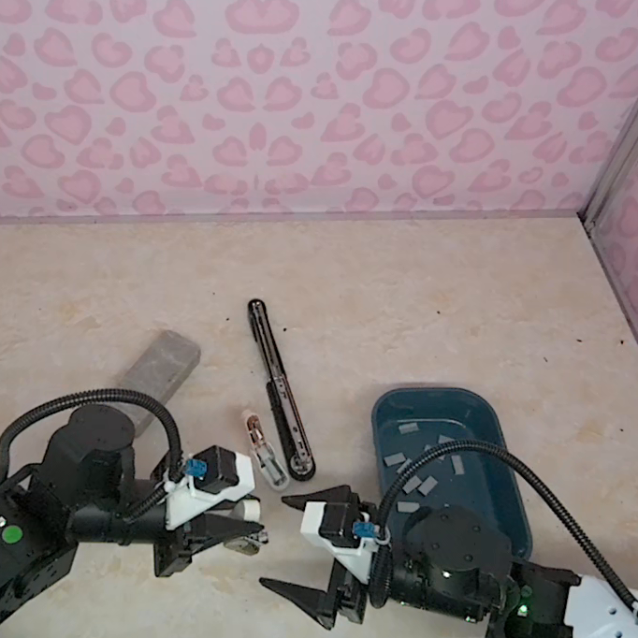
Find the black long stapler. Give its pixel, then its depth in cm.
(291, 425), 94.8 cm
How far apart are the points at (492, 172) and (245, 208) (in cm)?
43.2
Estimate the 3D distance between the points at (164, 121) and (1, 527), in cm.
72.7
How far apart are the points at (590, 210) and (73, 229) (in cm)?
91.8
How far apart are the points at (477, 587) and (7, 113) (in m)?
0.921
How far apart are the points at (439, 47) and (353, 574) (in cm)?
74.5
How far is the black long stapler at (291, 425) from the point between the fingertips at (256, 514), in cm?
26.7
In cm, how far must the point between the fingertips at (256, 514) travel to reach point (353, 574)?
10.5
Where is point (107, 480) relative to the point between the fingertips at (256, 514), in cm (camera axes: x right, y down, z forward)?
-12.9, -6.6, -11.0
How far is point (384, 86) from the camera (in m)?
1.075
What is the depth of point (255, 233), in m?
1.217
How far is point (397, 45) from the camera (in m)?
1.023
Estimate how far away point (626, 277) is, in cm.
119.5
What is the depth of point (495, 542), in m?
0.581
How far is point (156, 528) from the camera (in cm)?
62.3
